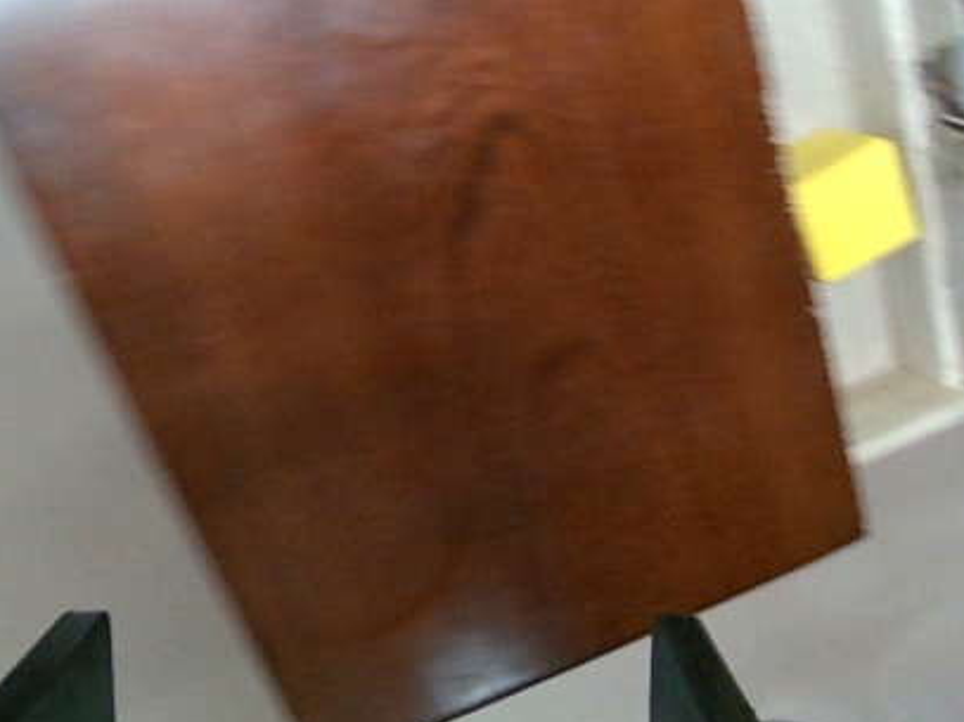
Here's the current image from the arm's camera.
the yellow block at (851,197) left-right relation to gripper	right
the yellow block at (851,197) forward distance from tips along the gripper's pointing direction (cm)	26
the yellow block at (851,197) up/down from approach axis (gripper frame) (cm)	8 up
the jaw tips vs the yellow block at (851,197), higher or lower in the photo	lower
